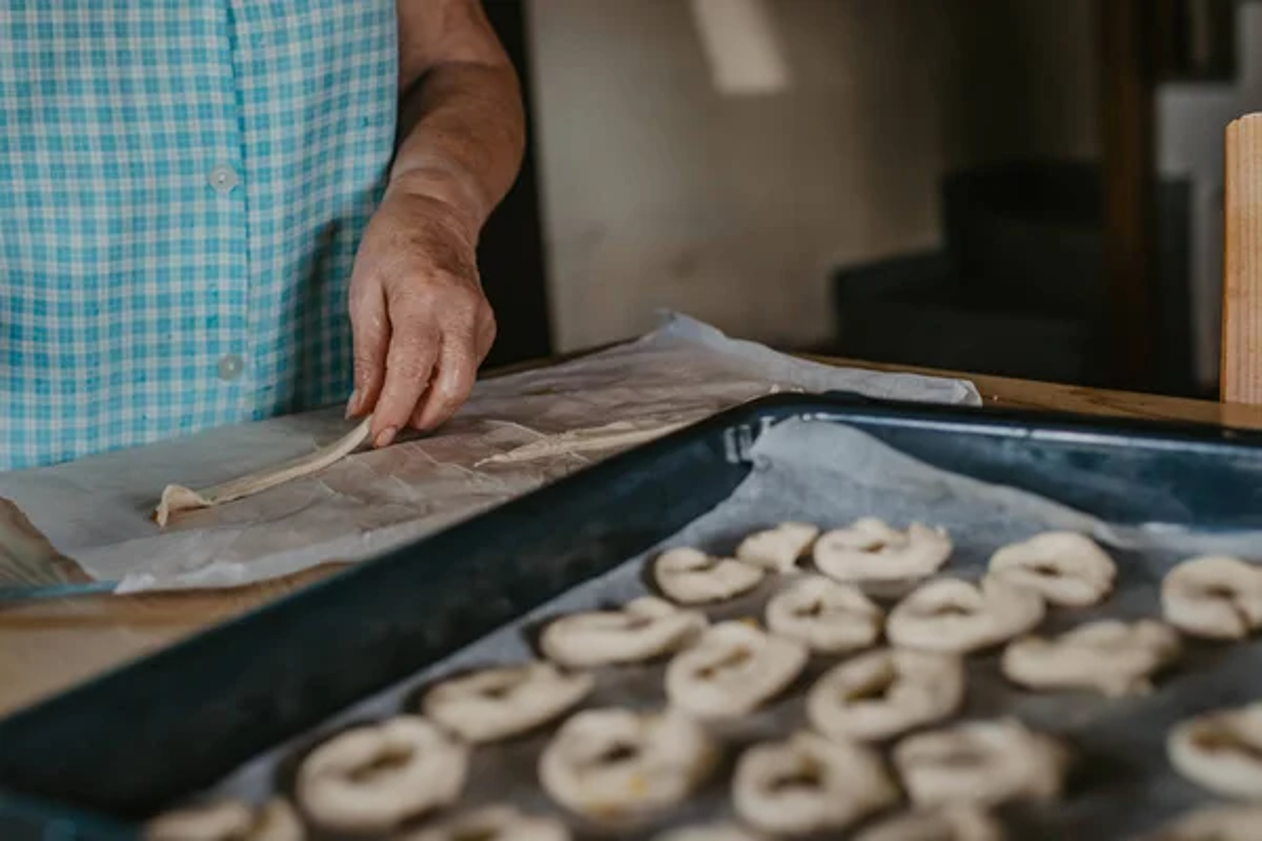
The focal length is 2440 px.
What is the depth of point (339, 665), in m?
0.95
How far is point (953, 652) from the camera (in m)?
0.99
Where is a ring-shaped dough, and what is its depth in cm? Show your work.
Location: (1094, 657)
Edges: (1004, 667), (1181, 648)
Span in the image = sqrt((1181 - 1004)^2 + (667 - 648)^2) = 178 px
True span ≈ 7.1 cm
Distance = focal length * true span / span in the image = 2440 * 7.1 / 178 = 97.3 cm
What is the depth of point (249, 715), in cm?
92.7
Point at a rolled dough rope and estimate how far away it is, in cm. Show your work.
Location: (259, 478)
Edges: (154, 516), (367, 440)
Span in the image = sqrt((367 - 154)^2 + (516 - 440)^2) = 226 px
True span ≈ 11.1 cm
Distance = focal length * true span / span in the image = 2440 * 11.1 / 226 = 119.8 cm
